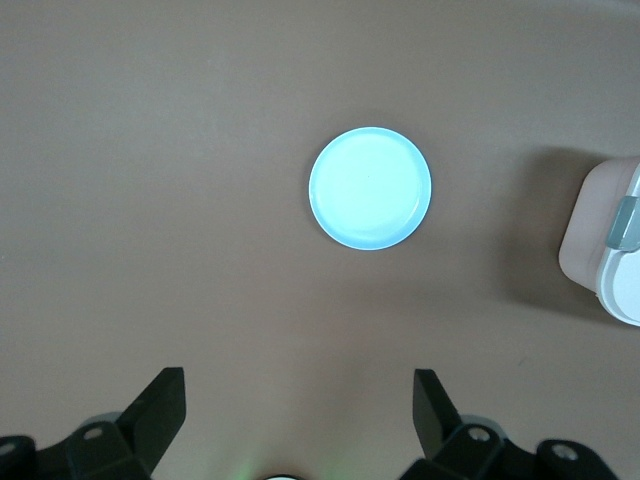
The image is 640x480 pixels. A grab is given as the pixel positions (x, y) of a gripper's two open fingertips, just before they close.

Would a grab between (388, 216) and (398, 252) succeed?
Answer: Yes

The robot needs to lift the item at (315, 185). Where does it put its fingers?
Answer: [[368, 122], [370, 155]]

